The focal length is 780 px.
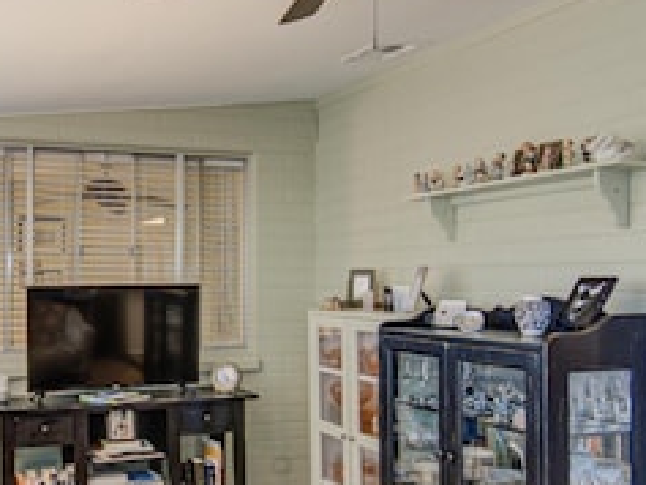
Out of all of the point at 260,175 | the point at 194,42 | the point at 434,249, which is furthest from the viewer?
the point at 260,175

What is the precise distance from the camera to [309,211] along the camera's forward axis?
17.9ft

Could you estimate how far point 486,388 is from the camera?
11.1ft

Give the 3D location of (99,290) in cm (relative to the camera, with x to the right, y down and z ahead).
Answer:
(-131, 28, 439)

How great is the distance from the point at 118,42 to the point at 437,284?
2.11 meters

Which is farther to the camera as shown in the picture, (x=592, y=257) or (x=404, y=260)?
(x=404, y=260)

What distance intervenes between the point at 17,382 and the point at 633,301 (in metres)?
3.21

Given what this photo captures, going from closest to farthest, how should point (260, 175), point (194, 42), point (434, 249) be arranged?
point (194, 42) < point (434, 249) < point (260, 175)

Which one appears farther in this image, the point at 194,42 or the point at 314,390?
the point at 314,390

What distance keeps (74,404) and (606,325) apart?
105 inches

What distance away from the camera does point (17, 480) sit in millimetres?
4095

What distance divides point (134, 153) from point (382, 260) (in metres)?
1.70

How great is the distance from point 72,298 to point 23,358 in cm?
55

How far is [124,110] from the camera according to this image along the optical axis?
4.78m

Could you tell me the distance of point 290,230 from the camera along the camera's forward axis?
5401 mm

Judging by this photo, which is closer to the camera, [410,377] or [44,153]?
[410,377]

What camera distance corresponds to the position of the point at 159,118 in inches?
194

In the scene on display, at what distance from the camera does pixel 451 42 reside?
4.28 metres

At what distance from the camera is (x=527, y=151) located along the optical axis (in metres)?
3.72

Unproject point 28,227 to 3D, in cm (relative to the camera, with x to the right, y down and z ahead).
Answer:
(-183, -9, 460)

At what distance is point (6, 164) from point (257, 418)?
91.7 inches

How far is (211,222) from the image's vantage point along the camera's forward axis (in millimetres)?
5273

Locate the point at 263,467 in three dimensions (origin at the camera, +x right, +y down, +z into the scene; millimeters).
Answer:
(-430, 1481, 5218)
